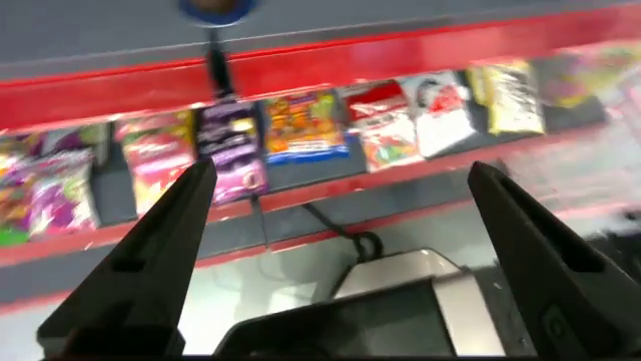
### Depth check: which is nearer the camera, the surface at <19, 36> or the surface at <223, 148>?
surface at <19, 36>

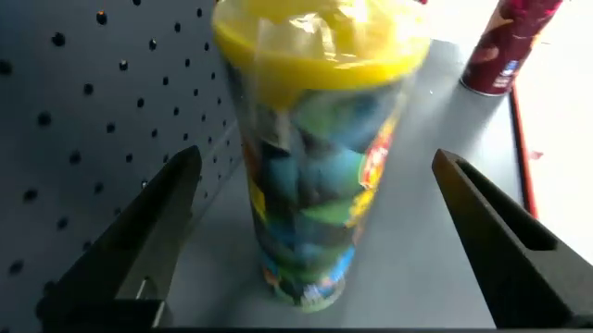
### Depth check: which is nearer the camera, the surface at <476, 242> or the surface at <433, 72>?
surface at <476, 242>

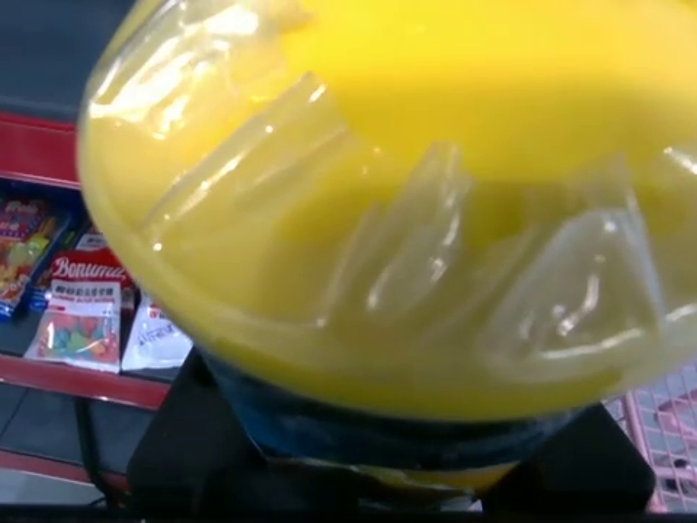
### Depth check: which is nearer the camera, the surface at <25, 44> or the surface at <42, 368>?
surface at <25, 44>

